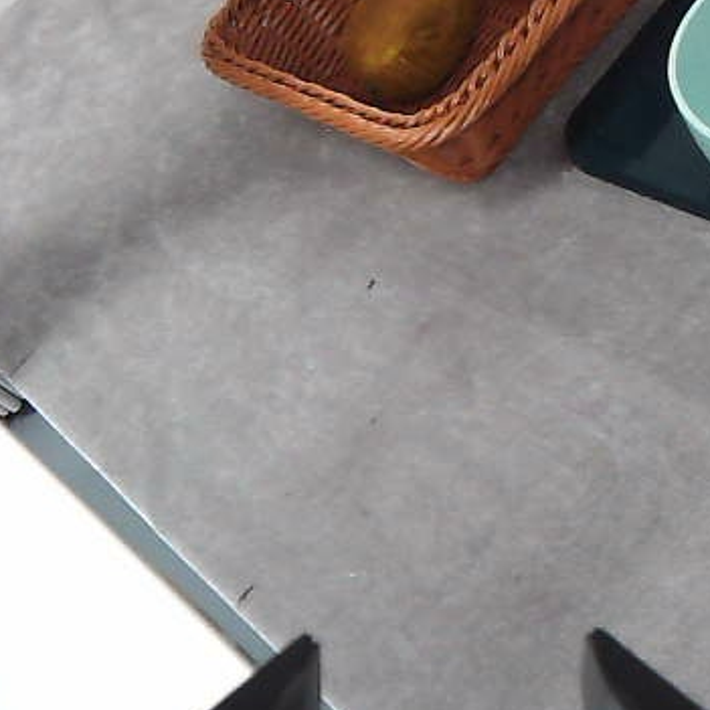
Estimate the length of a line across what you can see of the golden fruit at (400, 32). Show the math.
Real size ≈ 6.5 cm
Edges: (342, 32), (474, 32)
Apparent size = 474 − 342 = 132 px
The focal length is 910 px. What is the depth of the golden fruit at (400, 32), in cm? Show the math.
Distance from the camera = focal length × real size / apparent size = 910 × 6.5 / 132 = 44.8 cm
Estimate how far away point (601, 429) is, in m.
0.355
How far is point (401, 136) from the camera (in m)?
0.382
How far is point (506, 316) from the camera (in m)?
0.398
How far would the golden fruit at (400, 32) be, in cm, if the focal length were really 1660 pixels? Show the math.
Distance from the camera = focal length × real size / apparent size = 1660 × 6.5 / 132 = 81.7 cm
